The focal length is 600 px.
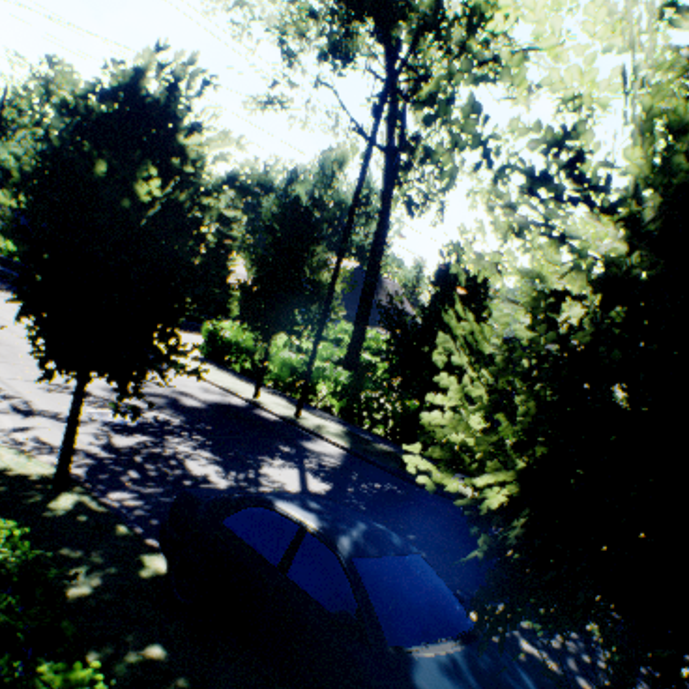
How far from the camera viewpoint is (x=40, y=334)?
8495mm

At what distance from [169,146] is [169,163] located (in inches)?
39.4

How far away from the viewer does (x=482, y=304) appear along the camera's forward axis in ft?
54.2

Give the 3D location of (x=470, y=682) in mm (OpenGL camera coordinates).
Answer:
(1113, -2968, -4851)

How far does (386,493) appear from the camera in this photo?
1423 centimetres

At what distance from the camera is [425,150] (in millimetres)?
3347

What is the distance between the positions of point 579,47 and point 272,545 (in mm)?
5000

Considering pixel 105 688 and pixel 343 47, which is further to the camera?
pixel 343 47

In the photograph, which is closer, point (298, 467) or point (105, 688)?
point (105, 688)

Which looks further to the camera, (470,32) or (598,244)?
(470,32)

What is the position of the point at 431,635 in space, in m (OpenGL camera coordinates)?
(0.83, -2.76, -5.30)

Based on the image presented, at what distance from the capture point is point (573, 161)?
9.41 feet

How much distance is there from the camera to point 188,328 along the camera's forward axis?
42055mm

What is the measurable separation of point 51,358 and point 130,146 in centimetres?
311

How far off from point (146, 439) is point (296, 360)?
1152 cm

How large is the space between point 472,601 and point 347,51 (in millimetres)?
28214

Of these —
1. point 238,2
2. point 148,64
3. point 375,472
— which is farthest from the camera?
point 238,2

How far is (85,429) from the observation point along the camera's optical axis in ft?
41.6

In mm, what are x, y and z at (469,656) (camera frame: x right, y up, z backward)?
(1178, -2941, -5244)

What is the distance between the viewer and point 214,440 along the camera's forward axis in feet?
48.0

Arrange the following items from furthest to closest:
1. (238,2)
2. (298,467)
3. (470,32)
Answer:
(238,2)
(470,32)
(298,467)

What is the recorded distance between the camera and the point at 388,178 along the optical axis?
26.1 meters

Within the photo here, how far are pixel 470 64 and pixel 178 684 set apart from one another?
5481 mm
